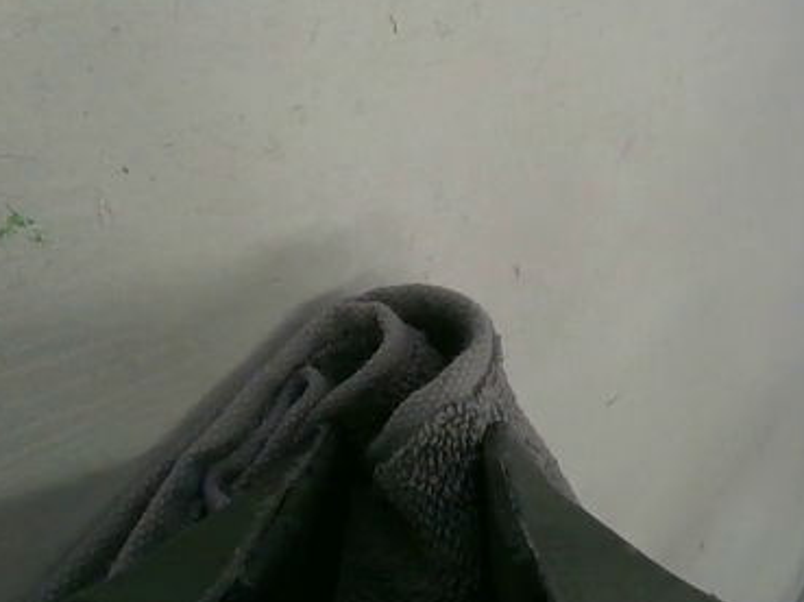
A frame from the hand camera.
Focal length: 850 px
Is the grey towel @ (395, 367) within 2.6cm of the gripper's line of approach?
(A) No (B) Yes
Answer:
B
